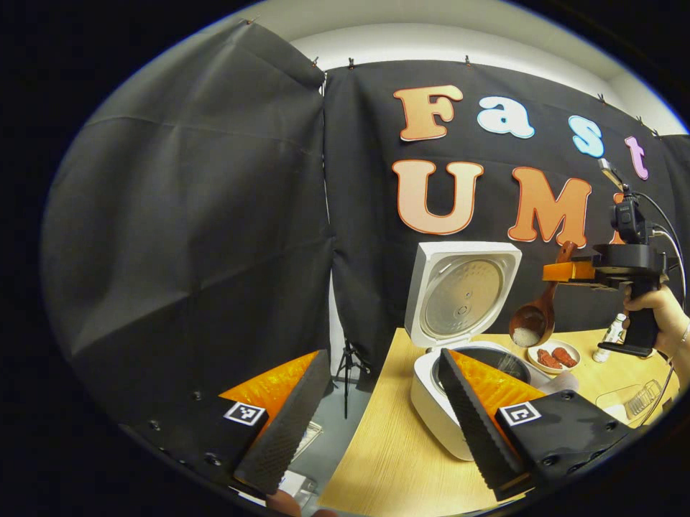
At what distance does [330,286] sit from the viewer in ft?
3.371

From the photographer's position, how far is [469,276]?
1.201 feet

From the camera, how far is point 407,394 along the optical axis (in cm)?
45.3

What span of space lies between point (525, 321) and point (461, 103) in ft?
2.966

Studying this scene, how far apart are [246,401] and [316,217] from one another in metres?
0.837

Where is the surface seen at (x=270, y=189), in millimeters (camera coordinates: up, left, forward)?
(231, 228, 633)

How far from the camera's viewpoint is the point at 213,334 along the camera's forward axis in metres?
0.469

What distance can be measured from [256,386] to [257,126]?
708mm

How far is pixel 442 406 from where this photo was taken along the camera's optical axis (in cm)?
27.0

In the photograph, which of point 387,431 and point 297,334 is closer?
point 387,431

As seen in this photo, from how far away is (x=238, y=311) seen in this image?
54.7 centimetres

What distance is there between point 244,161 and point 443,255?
553 mm

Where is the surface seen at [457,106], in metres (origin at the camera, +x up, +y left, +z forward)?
(0.688, -0.404, 0.630)

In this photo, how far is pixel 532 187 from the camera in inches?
23.06

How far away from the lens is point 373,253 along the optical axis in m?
0.970

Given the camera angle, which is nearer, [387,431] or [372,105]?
[387,431]

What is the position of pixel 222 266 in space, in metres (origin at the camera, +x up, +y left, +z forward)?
(-0.022, 0.301, 0.503)

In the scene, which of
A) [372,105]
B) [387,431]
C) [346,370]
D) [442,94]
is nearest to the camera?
[387,431]

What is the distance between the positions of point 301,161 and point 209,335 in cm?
68.4

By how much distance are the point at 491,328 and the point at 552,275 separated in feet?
2.304

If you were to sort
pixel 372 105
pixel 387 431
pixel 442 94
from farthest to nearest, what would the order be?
pixel 372 105, pixel 442 94, pixel 387 431

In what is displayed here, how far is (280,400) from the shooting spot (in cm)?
8.7
